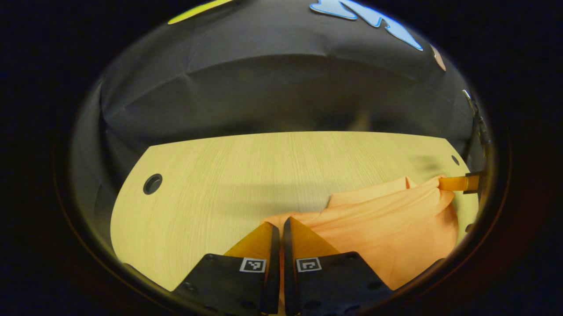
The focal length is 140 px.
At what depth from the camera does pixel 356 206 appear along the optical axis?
0.155 meters

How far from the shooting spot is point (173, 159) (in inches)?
10.50

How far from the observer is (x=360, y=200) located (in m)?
0.167

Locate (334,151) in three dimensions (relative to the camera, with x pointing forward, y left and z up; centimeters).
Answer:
(27.3, -11.0, 2.2)

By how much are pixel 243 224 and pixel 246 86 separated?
1.019 ft

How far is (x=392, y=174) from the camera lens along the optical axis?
211mm

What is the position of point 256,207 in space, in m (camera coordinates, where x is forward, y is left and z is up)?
(0.182, 0.034, -0.073)

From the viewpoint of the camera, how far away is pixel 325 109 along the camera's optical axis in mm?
318

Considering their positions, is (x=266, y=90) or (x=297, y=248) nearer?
(x=297, y=248)

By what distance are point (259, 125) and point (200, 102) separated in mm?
173

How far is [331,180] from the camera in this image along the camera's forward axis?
21.5cm

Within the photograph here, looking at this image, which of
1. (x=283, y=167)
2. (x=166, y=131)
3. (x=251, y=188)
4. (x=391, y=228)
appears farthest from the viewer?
(x=166, y=131)

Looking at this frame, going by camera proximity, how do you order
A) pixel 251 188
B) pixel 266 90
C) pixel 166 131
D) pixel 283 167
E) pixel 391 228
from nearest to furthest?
pixel 391 228, pixel 251 188, pixel 283 167, pixel 266 90, pixel 166 131

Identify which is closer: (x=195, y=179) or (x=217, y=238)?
(x=217, y=238)

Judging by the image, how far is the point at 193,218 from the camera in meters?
0.161

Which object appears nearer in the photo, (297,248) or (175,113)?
(297,248)

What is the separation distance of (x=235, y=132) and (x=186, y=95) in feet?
0.610

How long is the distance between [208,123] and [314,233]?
0.367 m

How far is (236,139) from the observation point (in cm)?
31.9

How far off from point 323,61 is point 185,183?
409 mm

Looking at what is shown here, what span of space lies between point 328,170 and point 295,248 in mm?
171

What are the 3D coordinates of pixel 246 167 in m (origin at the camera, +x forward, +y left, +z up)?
(0.244, 0.062, -0.015)

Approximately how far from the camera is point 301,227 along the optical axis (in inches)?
4.80
